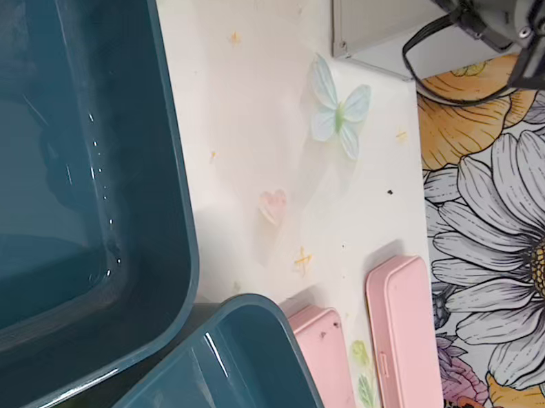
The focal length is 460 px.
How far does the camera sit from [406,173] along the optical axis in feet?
2.088

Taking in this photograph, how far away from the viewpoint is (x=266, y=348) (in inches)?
14.65

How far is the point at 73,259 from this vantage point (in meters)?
0.295

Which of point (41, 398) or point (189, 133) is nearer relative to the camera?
point (41, 398)

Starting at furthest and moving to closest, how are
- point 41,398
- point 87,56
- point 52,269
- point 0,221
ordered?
point 87,56, point 52,269, point 0,221, point 41,398

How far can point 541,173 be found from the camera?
0.664 m

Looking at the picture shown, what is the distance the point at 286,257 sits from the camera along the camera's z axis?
46.8 centimetres

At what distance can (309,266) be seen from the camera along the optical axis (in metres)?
0.492

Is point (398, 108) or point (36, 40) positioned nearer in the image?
point (36, 40)

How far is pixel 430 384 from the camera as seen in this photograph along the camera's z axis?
61.1 centimetres

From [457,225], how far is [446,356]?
0.612 ft

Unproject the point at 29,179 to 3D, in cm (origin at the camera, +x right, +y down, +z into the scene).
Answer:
(-15.6, -1.6, 27.5)

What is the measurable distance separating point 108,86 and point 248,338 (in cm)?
21.0

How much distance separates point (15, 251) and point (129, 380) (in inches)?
4.17

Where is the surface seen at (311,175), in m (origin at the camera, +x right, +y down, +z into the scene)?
(0.033, -0.025, 0.500)

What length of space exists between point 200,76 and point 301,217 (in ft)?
0.552

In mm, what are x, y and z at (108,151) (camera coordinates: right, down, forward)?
(-115, -35, 315)

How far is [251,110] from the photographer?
44.0 centimetres

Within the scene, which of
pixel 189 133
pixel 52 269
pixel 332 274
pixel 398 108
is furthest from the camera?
pixel 398 108

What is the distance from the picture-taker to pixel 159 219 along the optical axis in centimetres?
30.4

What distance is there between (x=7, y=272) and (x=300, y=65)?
0.342 meters

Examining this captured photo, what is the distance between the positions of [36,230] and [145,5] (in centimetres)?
14.6

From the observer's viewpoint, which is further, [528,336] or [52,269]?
[528,336]
